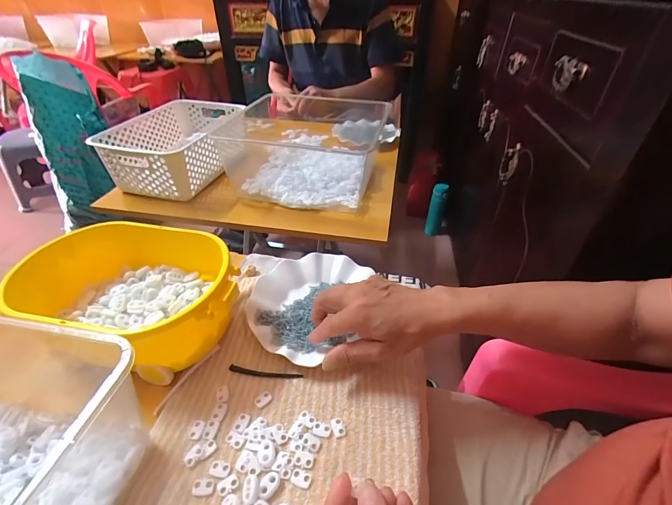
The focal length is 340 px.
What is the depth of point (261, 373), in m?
0.39
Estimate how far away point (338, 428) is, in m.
0.34
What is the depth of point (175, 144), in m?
0.72
